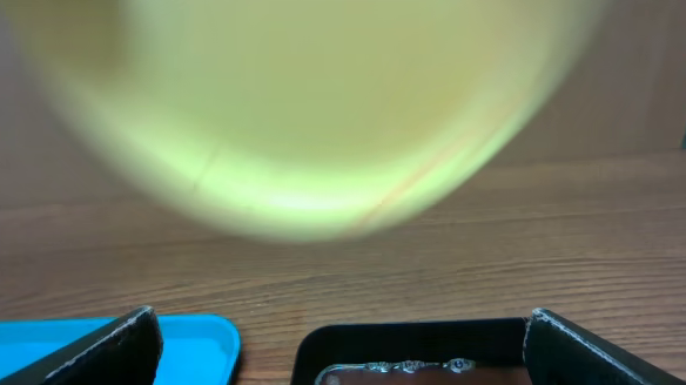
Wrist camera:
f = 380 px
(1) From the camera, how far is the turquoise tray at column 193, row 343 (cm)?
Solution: 34.0
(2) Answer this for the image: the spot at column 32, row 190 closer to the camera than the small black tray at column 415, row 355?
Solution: No
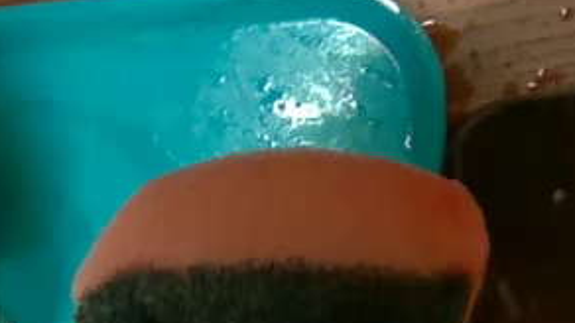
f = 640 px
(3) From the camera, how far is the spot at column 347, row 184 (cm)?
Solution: 8.1
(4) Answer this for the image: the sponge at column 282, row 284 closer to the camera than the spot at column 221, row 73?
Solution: Yes
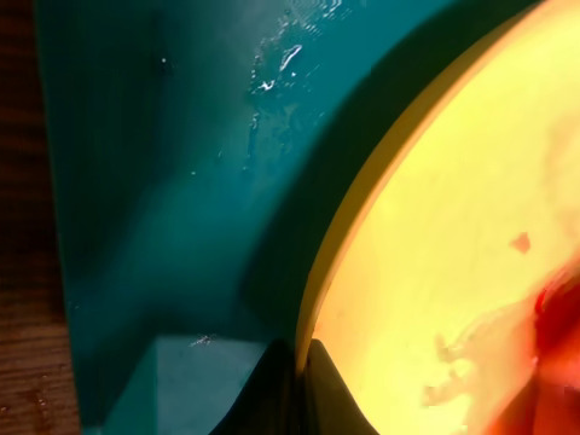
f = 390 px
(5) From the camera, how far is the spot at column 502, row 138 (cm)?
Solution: 9.1
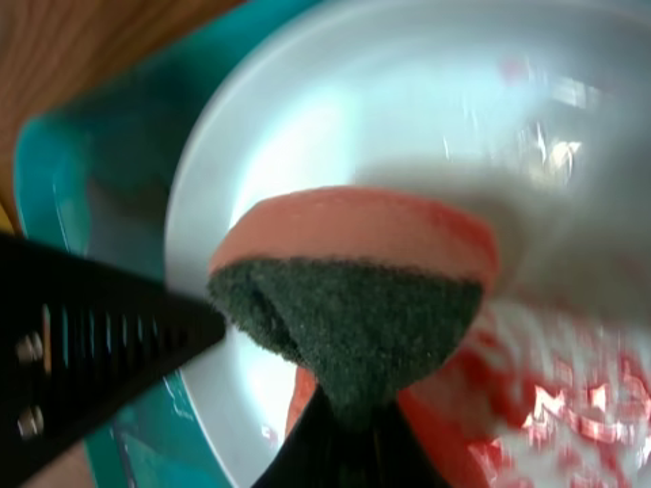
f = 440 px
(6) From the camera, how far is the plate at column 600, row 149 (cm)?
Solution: 9.6
